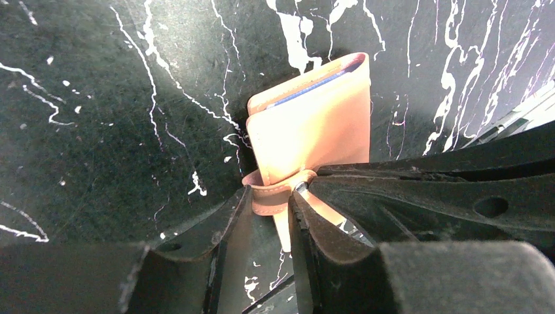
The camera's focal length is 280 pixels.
Question: am i left of the card holder at (x=309, y=133)
Answer: yes

Question: Suppose you drive the end effector forward by 0.8 centimeters. Would you still come up short of the card holder at (x=309, y=133)?
Answer: yes

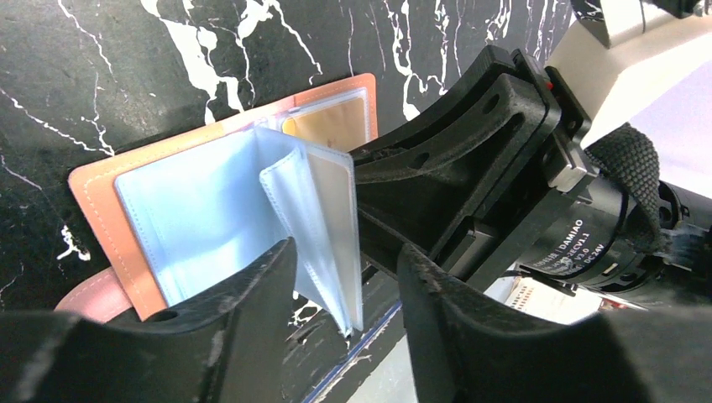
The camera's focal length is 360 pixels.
Question: am i left of the card holder at (x=255, y=188)
Answer: no

Question: Suppose you drive the end effector forward by 1.8 centimeters. Would you still come up short of the card holder at (x=255, y=188)?
Answer: yes

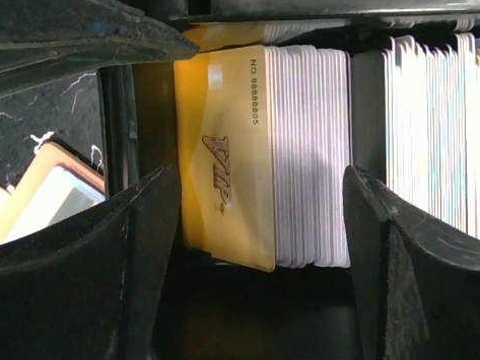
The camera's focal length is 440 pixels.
Question: am i left of the gold card at (x=222, y=100)
Answer: no

Question: Suppose you drive the end effector forward by 2 centimeters. Would you still come up short of the gold card at (x=222, y=100)?
Answer: yes

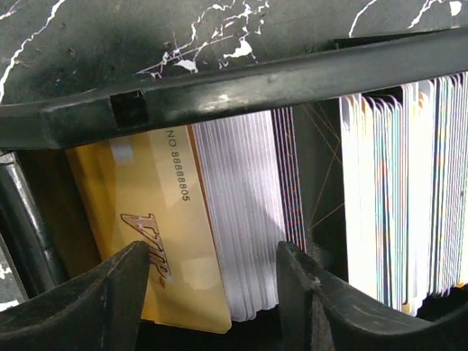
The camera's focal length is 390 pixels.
Question: am i left of the gold credit card
Answer: no

